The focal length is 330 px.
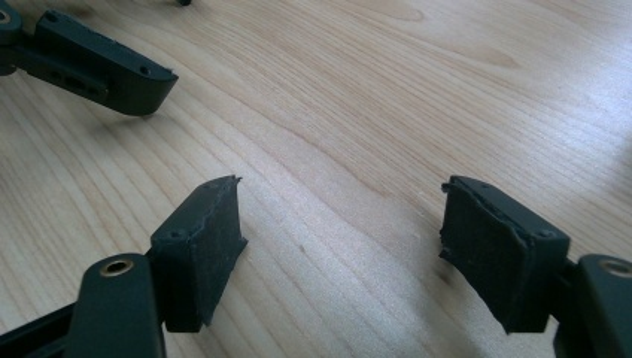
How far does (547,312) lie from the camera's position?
6.4 cm

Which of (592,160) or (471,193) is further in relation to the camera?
(592,160)

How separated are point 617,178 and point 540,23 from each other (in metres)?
0.091

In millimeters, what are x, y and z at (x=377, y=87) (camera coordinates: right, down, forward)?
(27, -39, 139)

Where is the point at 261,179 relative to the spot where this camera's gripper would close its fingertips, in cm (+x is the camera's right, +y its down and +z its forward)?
(-2.8, -0.6, 0.4)

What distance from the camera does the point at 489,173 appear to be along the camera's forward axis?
118 mm

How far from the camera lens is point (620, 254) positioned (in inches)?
4.03

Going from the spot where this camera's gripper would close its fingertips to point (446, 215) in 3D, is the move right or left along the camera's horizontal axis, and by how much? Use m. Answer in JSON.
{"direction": "right", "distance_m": 0.028}

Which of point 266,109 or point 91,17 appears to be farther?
point 91,17

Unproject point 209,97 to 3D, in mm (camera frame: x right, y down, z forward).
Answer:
(-45, -34, 137)

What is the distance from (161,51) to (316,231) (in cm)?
11.5

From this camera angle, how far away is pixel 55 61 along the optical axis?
9.9 cm

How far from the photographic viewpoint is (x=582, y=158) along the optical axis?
0.121 metres

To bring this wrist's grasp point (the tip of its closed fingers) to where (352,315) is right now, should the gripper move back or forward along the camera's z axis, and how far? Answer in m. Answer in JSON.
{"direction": "back", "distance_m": 0.018}

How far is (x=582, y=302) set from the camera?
0.055 metres

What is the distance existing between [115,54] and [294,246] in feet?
0.277

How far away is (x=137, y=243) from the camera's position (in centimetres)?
10.5

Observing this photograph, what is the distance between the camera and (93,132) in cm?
12.8

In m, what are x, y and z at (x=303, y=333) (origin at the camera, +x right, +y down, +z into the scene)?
(-0.003, 0.044, 0.092)

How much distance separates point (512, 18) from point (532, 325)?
0.523 feet

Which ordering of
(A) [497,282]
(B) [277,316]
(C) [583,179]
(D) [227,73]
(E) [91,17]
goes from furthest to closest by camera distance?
(E) [91,17] > (D) [227,73] > (C) [583,179] > (B) [277,316] > (A) [497,282]

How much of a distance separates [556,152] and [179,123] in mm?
147

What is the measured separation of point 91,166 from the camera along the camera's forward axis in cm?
12.0

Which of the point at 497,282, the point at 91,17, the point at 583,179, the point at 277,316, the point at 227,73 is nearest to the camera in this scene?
the point at 497,282

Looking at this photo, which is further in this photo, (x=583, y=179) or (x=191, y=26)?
(x=191, y=26)

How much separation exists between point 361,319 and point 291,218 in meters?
0.038

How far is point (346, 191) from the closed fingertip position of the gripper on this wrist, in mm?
3
